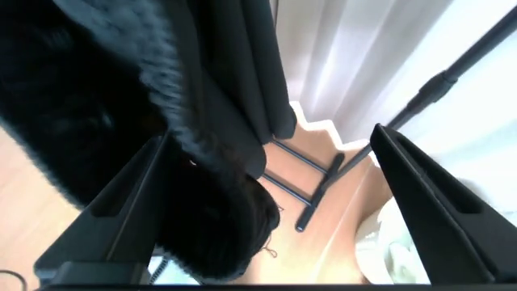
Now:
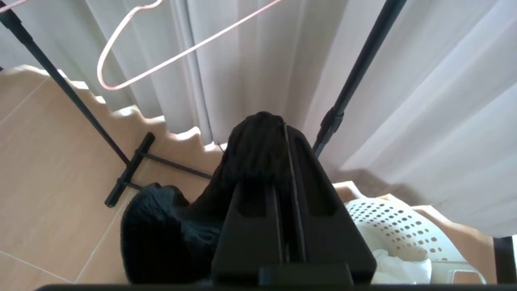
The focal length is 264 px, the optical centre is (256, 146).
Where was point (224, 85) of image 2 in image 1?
[298, 37]
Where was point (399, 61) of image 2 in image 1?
out of view
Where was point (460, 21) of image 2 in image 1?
out of view
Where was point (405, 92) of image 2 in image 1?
out of view
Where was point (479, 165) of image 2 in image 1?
out of view
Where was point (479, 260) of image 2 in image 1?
out of view
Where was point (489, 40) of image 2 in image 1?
out of view
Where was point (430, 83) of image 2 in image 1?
out of view
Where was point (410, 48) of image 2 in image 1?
out of view
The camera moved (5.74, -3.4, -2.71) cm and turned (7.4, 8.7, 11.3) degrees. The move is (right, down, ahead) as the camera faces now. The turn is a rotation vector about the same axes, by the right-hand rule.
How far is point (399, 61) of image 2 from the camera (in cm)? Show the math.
In image 1: out of view, so can't triangulate
Depth ~ 63.4 cm
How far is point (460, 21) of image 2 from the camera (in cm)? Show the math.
In image 1: out of view, so can't triangulate
Depth ~ 50.6 cm
